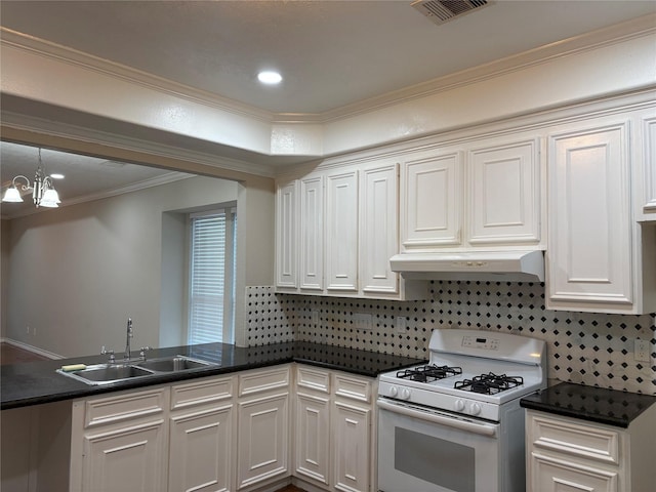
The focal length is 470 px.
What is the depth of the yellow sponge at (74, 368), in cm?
278.0
